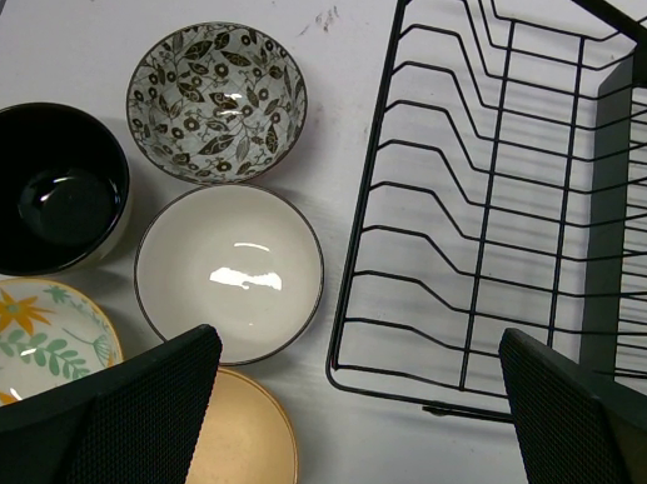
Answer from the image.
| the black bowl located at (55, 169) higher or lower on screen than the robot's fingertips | higher |
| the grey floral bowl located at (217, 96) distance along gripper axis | 10.2 in |
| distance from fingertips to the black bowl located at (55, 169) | 12.2 in |
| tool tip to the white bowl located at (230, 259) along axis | 5.8 in |
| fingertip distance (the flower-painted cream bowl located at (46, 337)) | 11.3 in |
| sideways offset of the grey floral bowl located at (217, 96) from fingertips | 4.7 in to the left |
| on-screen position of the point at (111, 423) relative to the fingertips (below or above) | below |
